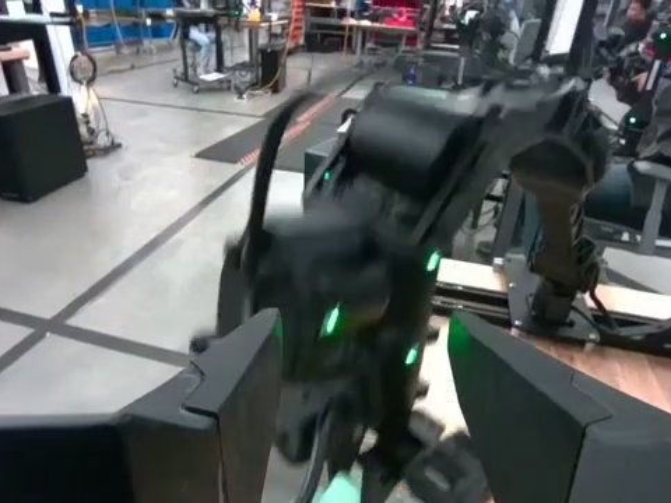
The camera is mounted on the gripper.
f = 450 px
**Question:** Find the depth of the point at (533, 312).
1: 0.71 m
2: 0.34 m
**Answer:** 1

**Question:** Length of the straight line joining the point at (229, 442) and the point at (28, 352)?
1: 2.19 m
2: 1.50 m
**Answer:** 1

**Question:** Is the point at (319, 159) out past 5 m from the camera?
1: No
2: Yes
**Answer:** 1

**Question:** depth from camera for the point at (229, 442)
1: 0.07 m
2: 0.04 m
**Answer:** 1

**Question:** I want to know how far the point at (295, 152) is from the camera.
1: 6.18 m
2: 2.93 m
3: 4.25 m
4: 8.98 m
**Answer:** 3

**Question:** Who's farther from the camera here, the point at (274, 320) or the point at (45, 375)?
1: the point at (274, 320)
2: the point at (45, 375)
**Answer:** 2

